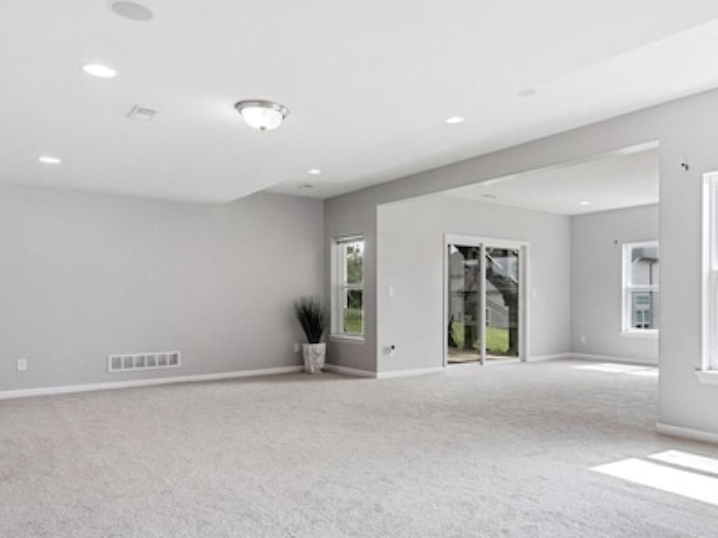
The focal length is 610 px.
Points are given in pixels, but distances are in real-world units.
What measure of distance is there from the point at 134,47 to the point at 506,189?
574 centimetres

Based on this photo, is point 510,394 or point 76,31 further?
point 510,394

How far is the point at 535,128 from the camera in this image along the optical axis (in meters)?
5.09

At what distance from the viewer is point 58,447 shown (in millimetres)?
4554

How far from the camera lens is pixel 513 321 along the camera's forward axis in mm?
9509

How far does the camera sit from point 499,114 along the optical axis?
4705mm

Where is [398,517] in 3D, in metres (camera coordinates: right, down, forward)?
(0.19, 1.19, 2.86)

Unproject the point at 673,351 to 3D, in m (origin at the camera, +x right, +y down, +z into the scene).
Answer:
(2.34, 0.61, 4.25)

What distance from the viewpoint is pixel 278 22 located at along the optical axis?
2.76 metres

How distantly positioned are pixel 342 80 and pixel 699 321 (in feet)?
9.73

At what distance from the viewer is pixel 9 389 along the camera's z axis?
271 inches

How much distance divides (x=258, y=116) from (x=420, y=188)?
3.50m

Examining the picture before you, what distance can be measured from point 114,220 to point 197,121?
363cm

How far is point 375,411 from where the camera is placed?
5.57m

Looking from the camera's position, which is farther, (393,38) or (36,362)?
(36,362)

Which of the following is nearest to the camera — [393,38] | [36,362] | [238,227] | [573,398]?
[393,38]

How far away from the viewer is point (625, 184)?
24.2 feet

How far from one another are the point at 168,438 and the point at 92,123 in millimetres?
2297

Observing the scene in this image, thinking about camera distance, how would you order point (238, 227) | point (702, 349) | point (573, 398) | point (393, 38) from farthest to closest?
point (238, 227)
point (573, 398)
point (702, 349)
point (393, 38)

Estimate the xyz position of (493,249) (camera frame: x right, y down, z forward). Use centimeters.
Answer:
(211, -30, 929)

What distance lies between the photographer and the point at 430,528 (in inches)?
106

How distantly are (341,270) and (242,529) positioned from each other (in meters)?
6.24

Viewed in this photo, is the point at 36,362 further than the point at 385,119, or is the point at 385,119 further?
the point at 36,362
